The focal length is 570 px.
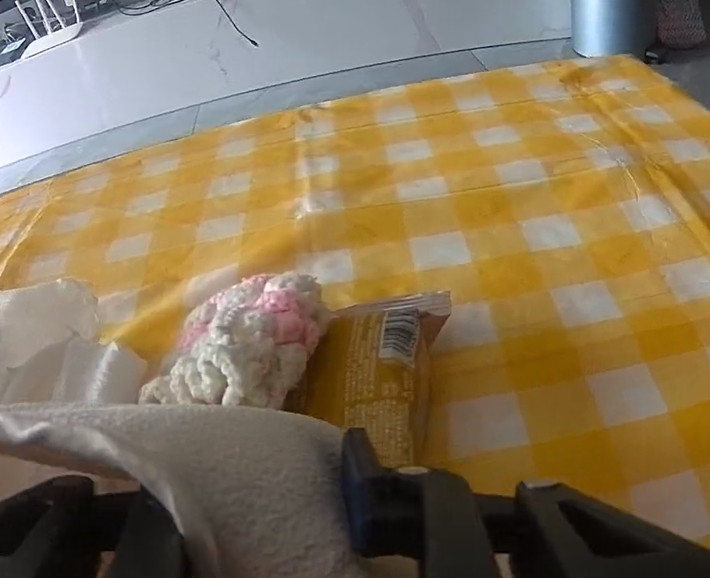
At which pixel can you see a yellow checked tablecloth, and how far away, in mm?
(587, 259), 279 mm

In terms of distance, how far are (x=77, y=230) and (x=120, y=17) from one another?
1327 millimetres

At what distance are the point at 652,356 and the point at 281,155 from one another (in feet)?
0.912

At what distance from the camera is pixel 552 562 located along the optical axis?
0.215ft

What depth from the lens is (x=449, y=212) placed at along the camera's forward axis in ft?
1.058

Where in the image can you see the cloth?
[157,434]

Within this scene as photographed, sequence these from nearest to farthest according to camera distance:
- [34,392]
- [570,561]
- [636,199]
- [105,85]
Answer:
[570,561] < [34,392] < [636,199] < [105,85]

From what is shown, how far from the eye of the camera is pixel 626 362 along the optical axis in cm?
23.1

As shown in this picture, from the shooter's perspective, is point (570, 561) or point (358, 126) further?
point (358, 126)

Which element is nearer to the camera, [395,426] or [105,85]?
[395,426]

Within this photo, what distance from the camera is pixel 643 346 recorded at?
0.768ft

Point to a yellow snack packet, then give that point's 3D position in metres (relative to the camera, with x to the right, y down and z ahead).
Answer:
(376, 369), at (0.008, 0.029, 0.213)

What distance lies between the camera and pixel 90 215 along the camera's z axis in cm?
39.1

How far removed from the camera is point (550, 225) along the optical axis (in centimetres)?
30.1

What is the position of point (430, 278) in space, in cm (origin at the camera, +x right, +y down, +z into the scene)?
(3.7, -0.5, 29.0)

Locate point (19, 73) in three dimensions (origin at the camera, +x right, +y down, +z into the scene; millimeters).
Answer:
(-939, -621, 1386)

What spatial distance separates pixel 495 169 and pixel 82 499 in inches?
12.36

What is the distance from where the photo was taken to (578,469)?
20.0 centimetres

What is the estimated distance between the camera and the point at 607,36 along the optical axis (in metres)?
1.334

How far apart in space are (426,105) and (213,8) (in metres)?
1.197
